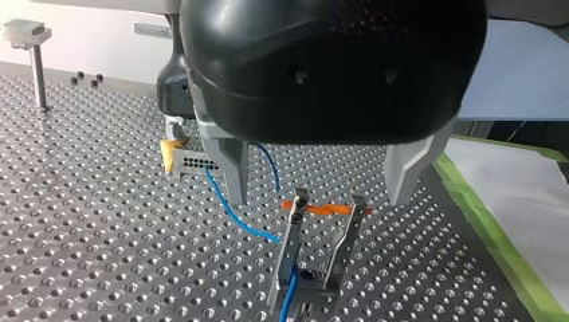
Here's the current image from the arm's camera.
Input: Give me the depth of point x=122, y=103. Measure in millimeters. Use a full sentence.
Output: From where the picture was taken, point x=122, y=103 is about 604 mm away.
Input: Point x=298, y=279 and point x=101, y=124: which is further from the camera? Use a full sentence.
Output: Between point x=298, y=279 and point x=101, y=124, the more distant from the lens is point x=101, y=124.
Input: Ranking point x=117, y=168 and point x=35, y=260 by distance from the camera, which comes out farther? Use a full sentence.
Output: Between point x=117, y=168 and point x=35, y=260, the one lying at greater depth is point x=117, y=168.
